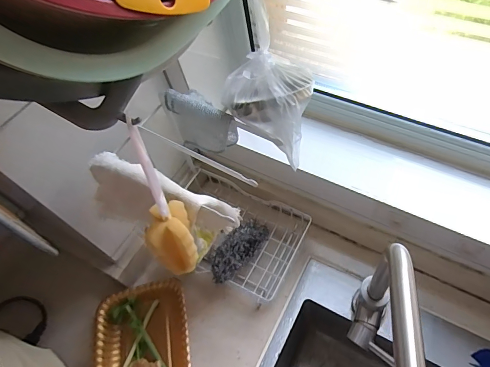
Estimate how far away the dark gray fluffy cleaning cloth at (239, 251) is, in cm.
59.7
